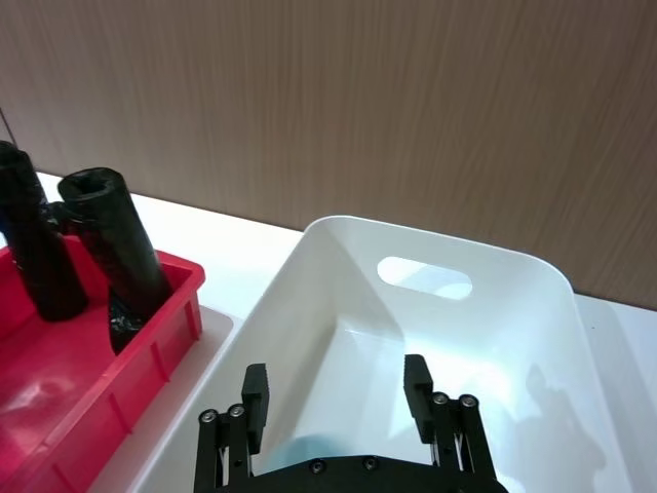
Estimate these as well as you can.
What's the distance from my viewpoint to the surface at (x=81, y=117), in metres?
0.526
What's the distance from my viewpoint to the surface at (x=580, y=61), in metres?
0.331
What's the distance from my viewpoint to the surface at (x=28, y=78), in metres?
0.516
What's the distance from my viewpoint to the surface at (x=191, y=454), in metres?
0.166
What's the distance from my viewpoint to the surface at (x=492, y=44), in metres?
0.343
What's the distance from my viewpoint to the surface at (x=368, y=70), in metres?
0.386
